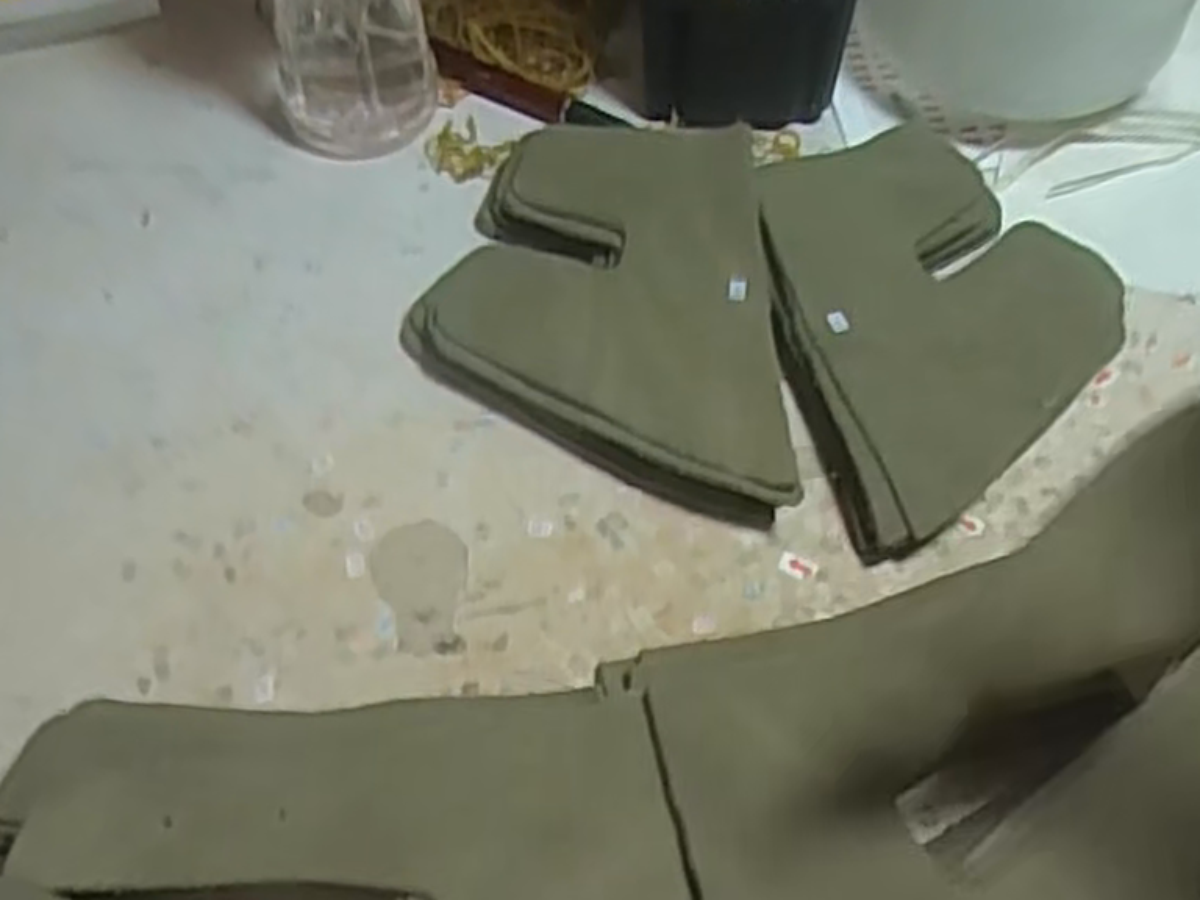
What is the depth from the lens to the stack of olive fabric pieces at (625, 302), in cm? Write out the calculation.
Edges: (400, 336), (773, 336)
Actual size across the view ≈ 12.5 cm
Size in the image = 773 - 400 = 373 px
Focal length ≈ 1240 px
Depth = focal length * actual size / size in the image = 1240 * 12.5 / 373 = 41.6 cm
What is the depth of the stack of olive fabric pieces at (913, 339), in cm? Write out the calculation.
Edges: (777, 163), (928, 542)
Actual size across the view ≈ 13.4 cm
Size in the image = sqrt((928 - 777)^2 + (542 - 163)^2) = 408 px
Depth = focal length * actual size / size in the image = 1240 * 13.4 / 408 = 40.7 cm
